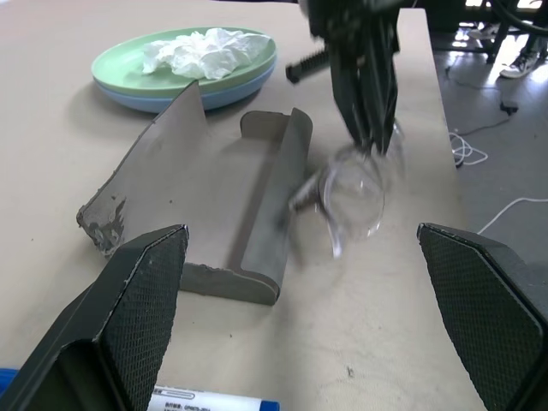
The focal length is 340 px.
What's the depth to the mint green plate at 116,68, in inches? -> Approximately 13.4 in
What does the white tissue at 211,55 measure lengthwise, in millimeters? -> Approximately 110 mm
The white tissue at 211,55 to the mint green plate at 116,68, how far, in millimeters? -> Approximately 120 mm
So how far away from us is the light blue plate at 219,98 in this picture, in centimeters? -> Approximately 29.6 cm
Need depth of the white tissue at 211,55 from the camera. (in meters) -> Approximately 0.288 m
